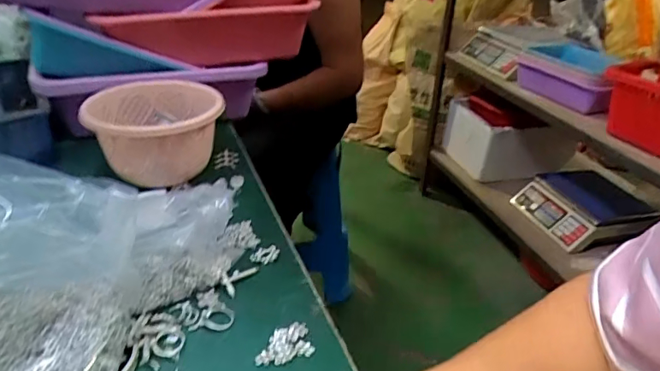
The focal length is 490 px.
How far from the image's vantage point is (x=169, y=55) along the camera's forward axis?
679mm

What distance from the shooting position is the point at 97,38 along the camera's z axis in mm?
600

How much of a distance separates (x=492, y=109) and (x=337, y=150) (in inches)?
20.78

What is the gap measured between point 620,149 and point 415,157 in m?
0.868

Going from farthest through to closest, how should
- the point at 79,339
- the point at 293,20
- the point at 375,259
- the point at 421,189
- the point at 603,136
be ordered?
the point at 421,189 > the point at 375,259 > the point at 603,136 > the point at 293,20 > the point at 79,339

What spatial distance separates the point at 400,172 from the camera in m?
2.010

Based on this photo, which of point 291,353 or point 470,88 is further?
point 470,88

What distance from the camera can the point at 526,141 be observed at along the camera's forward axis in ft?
4.651

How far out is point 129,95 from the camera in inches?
24.34

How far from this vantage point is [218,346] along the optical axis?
1.217 ft

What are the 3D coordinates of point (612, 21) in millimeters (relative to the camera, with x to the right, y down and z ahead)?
(854, -495, 1483)

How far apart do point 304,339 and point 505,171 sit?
120.1 cm

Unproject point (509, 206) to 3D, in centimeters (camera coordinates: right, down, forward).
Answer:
(51.9, 6.1, 142.3)

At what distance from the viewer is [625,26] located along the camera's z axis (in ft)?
4.999

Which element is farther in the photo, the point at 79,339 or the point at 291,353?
the point at 291,353

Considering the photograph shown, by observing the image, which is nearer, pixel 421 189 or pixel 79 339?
pixel 79 339

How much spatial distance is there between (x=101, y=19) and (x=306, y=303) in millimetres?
444

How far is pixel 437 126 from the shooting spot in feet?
5.077

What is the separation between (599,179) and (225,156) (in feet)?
3.954

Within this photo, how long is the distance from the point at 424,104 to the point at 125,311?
1.382 meters

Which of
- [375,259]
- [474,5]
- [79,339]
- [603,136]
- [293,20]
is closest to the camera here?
[79,339]

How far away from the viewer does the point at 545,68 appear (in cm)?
112.6

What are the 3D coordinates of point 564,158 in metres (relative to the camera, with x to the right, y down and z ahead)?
(0.687, -0.079, 1.438)
